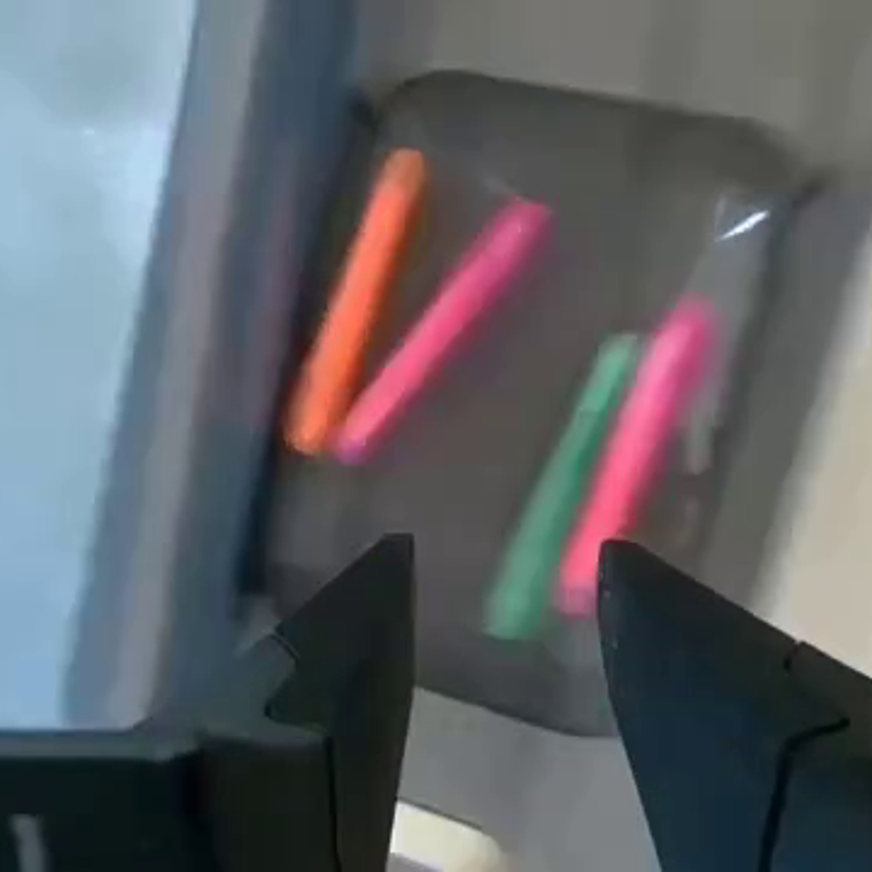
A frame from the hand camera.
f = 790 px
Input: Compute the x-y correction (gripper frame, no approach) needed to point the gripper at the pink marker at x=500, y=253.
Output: Move 0.3 centimetres right and 3.1 centimetres up.
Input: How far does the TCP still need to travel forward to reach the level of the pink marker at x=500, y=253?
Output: It's 12.0 centimetres.
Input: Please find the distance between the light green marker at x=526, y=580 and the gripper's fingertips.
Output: My estimate: 10.8 centimetres.
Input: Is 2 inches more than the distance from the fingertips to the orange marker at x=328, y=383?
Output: No
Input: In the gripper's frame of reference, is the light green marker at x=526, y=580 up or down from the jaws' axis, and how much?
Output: The gripper should go 5.3 centimetres down.
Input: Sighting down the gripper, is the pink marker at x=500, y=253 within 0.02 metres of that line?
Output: No
